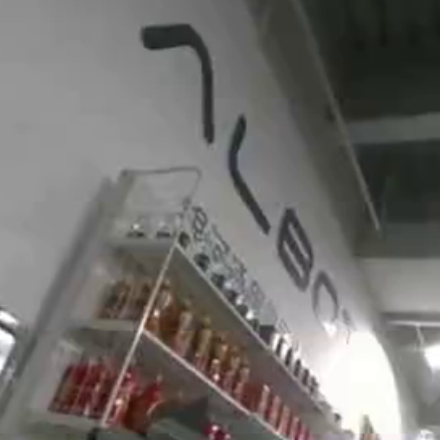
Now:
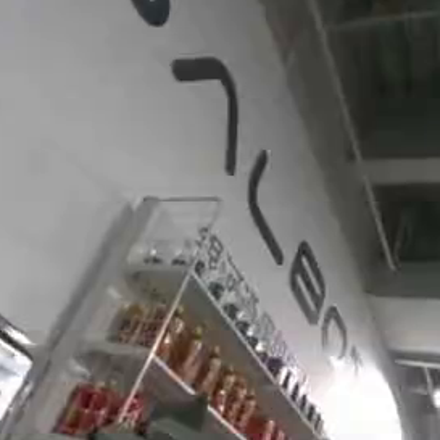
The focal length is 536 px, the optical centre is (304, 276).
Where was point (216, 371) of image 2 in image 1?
[208, 342]
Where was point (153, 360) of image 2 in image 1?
[143, 333]
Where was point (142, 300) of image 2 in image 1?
[128, 275]
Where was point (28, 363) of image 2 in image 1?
[11, 340]
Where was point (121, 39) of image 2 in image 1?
[85, 8]
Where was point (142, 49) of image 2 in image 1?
[107, 17]
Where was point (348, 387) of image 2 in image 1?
[341, 350]
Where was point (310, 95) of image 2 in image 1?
[285, 58]
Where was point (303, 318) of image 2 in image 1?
[293, 284]
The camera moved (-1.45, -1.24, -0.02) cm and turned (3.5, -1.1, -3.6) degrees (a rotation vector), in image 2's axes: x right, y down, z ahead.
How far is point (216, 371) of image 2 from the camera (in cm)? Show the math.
Same point in image 1: (208, 342)
Lens distortion: small
Without the rotation = (208, 342) rotated by (-3.5, 1.1, 3.6) degrees = (213, 369)
Disparity in x = 213 − 216 = -3 px, too small to triangulate
Depth ≈ 226.1 cm
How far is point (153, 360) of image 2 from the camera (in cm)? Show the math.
Same point in image 1: (143, 333)
Lens distortion: small
Without the rotation = (143, 333) rotated by (-3.5, 1.1, 3.6) degrees = (149, 356)
Disparity in x = 149 − 153 = -4 px, too small to triangulate
Depth ≈ 170.7 cm
